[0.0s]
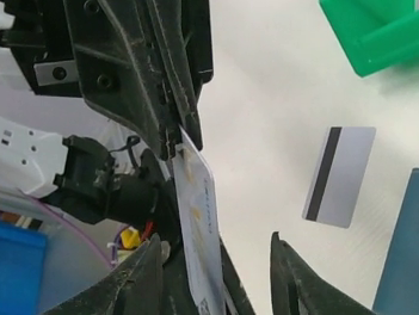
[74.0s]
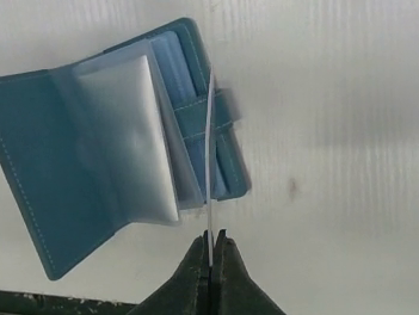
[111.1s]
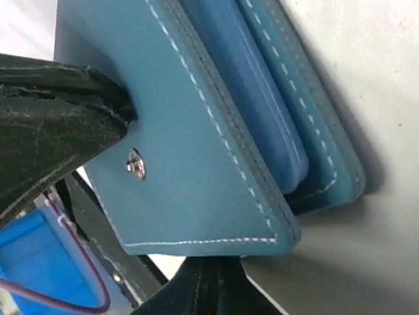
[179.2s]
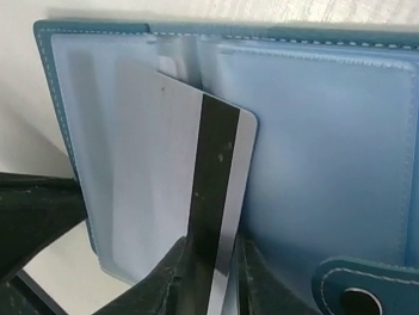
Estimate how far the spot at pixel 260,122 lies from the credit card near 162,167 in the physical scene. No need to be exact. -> 4 centimeters.
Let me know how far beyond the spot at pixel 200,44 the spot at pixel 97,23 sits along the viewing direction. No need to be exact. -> 3 centimeters.
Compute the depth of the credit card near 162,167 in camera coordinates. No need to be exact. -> 16 centimeters.
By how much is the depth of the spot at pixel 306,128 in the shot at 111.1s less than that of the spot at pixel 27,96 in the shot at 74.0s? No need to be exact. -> 17 centimeters.
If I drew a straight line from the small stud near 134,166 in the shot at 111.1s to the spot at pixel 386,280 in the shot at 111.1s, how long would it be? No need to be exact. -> 7 centimeters.
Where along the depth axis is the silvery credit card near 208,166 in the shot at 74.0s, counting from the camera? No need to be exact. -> 27 centimeters.
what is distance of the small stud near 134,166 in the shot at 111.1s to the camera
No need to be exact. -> 13 centimeters.
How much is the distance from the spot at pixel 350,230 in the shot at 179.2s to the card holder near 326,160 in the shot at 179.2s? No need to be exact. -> 2 centimeters.
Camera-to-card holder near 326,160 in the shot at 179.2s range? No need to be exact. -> 12 centimeters.
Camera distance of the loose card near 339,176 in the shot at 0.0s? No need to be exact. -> 39 centimeters.
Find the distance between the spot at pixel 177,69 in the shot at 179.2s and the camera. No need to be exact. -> 14 centimeters.
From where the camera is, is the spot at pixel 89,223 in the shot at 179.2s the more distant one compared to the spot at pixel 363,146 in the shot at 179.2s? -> Yes.
